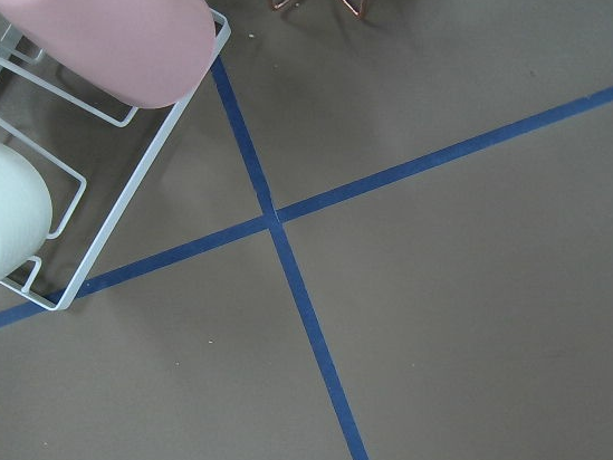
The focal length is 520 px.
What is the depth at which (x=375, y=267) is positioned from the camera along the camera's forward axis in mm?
346

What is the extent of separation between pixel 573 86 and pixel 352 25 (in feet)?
0.519

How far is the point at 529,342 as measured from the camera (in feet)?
1.104

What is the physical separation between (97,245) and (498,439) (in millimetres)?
292

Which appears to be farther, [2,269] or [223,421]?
[223,421]

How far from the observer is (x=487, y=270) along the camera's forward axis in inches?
13.49

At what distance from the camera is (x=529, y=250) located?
34.3 cm

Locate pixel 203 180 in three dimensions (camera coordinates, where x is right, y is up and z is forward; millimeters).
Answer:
(-69, 34, 356)

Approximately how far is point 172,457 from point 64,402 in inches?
3.15

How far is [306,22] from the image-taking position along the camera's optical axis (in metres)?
0.365

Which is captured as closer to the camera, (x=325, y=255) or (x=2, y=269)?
(x=2, y=269)

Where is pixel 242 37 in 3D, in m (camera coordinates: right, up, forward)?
(-0.044, 0.133, 0.366)

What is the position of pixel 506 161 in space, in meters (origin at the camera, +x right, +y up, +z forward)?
(0.136, 0.047, 0.350)

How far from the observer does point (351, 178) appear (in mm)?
353

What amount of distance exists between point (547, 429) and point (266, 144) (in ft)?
0.872

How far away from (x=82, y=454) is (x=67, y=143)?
207 mm

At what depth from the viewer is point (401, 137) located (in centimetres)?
35.4

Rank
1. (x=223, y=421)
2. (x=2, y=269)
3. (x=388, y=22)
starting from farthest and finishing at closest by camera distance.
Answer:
(x=388, y=22), (x=223, y=421), (x=2, y=269)

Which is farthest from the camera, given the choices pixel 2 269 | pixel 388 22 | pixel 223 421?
pixel 388 22

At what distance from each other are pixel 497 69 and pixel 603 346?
200mm

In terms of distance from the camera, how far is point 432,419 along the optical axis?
334 millimetres

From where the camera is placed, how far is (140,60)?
0.259 metres

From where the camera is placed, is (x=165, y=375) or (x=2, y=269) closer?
(x=2, y=269)
